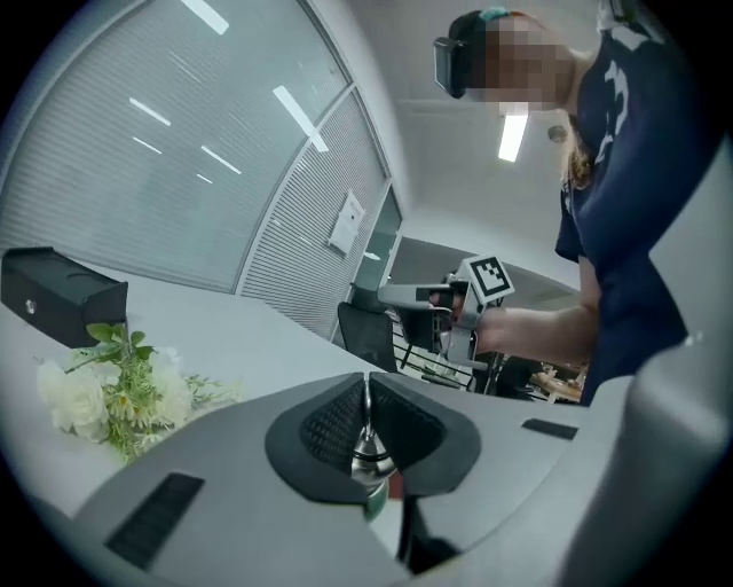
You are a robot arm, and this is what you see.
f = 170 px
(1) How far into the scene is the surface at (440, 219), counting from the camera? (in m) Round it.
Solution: 2.67 m.
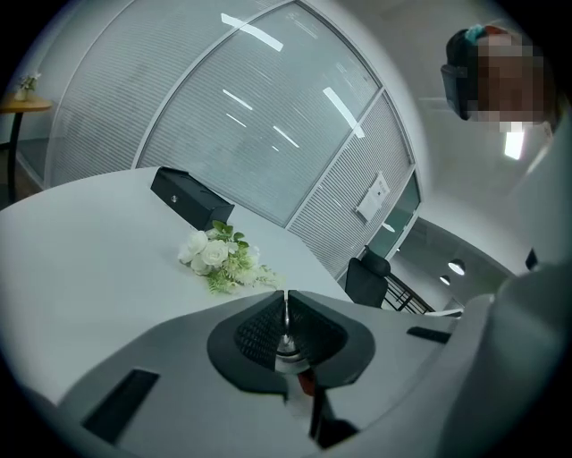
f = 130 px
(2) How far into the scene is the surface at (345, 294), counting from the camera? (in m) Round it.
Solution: 0.56 m.
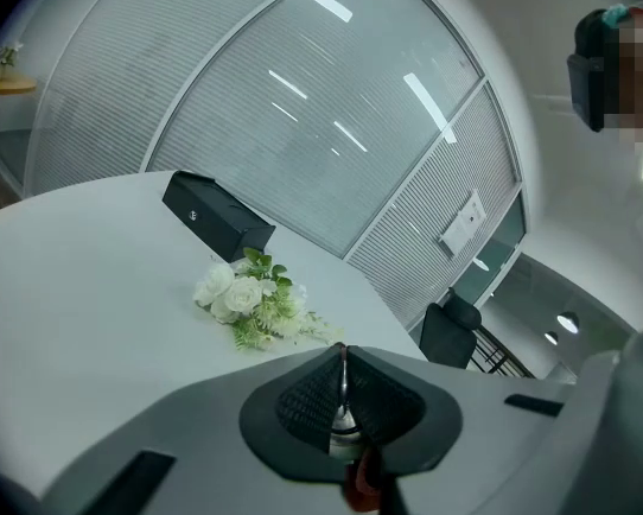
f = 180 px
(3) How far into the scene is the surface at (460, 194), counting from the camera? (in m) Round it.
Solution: 1.01 m.
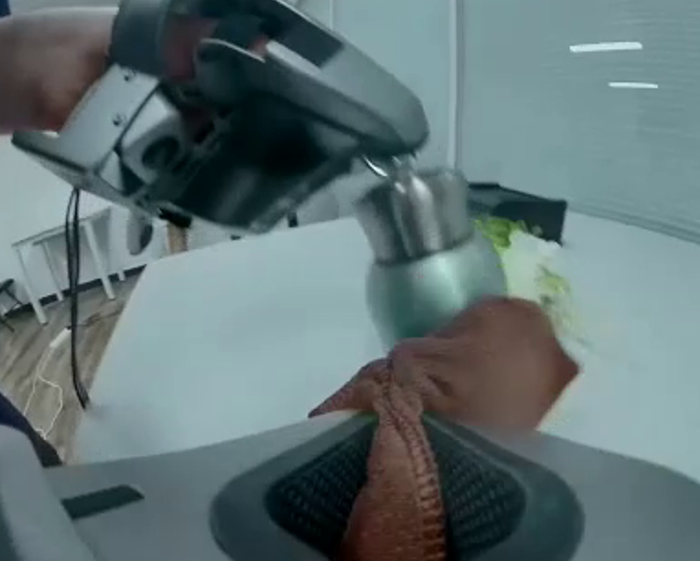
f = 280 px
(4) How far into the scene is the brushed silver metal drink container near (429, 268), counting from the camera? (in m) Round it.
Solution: 0.12 m.
